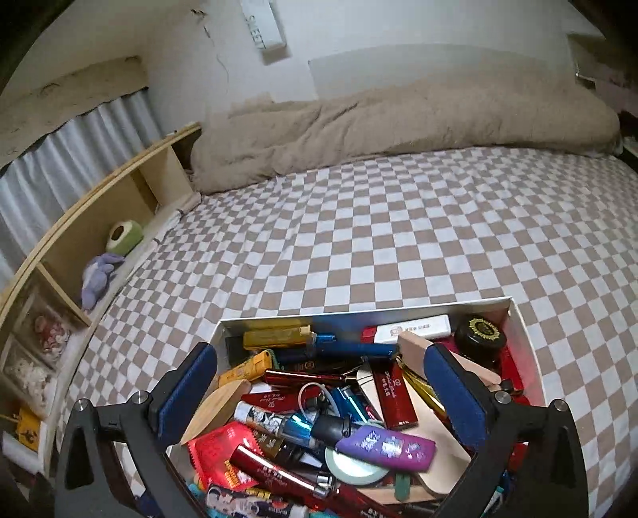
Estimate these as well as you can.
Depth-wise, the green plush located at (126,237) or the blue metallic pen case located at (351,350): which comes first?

The blue metallic pen case.

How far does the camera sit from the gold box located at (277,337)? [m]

It's roughly 0.236 m from the lens.

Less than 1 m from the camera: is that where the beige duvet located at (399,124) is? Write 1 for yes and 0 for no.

1

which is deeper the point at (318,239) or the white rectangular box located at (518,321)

The point at (318,239) is further.

